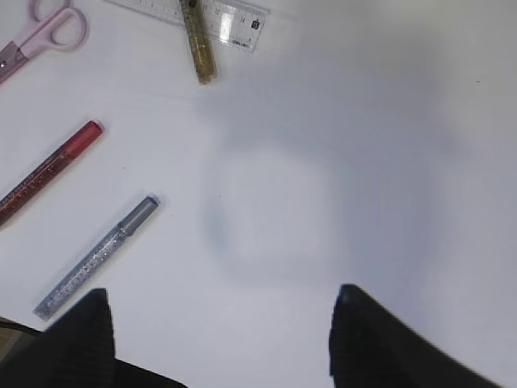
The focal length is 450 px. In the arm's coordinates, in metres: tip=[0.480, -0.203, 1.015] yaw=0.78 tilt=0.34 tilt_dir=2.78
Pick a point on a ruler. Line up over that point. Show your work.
Ruler: at (234, 23)
Spot straight below the gripper: (257, 203)
Error right in the picture: about -0.018 m
Error up in the picture: about 0.132 m
Picture right, in the arm's axes = (cos(yaw), sin(yaw)) = (cos(0.78), sin(0.78)) = (0.711, 0.703)
Picture up, in the arm's axes = (-sin(yaw), cos(yaw)) = (-0.703, 0.711)
Move = error right * picture right + error up * picture up = -0.018 * (0.711, 0.703) + 0.132 * (-0.703, 0.711) = (-0.106, 0.081) m
Target = tip + move = (0.480, -0.203) + (-0.106, 0.081) = (0.374, -0.122) m
Length of the move = sqrt((-0.106)^2 + 0.081^2) = 0.133 m
Lined up to begin with (within 0.02 m)? 0.133 >= 0.02, so no
